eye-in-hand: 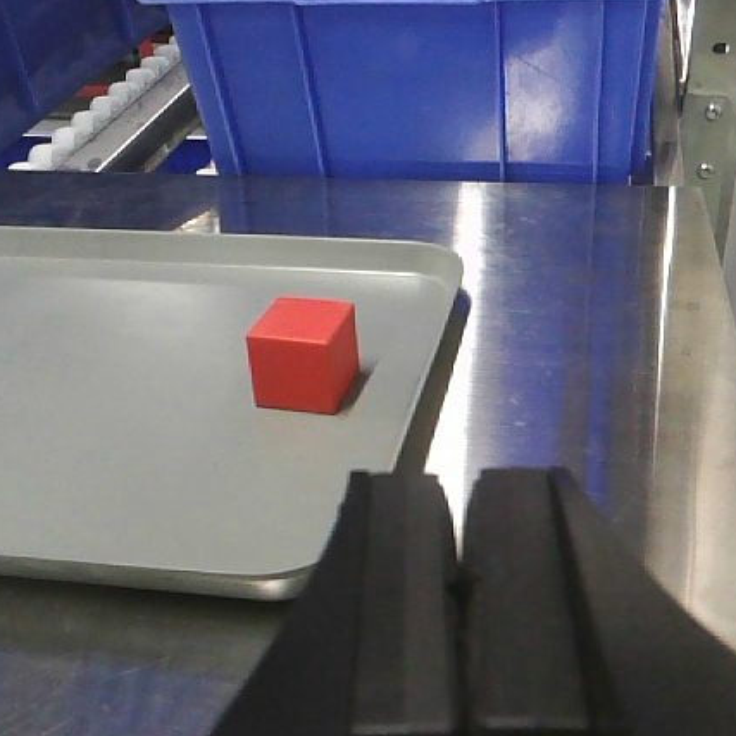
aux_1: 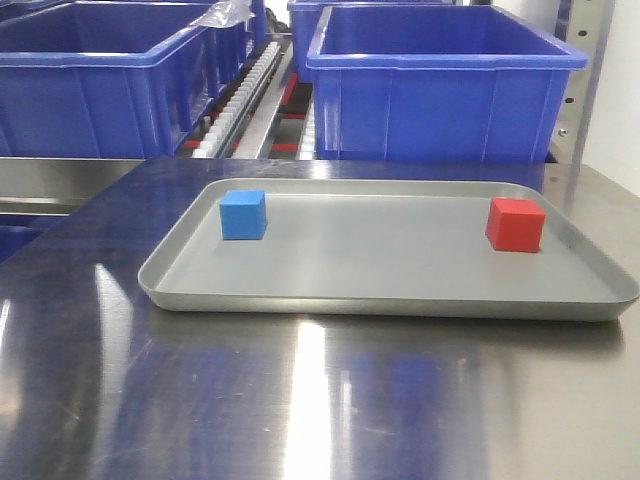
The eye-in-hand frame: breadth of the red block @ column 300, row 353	1.8 in
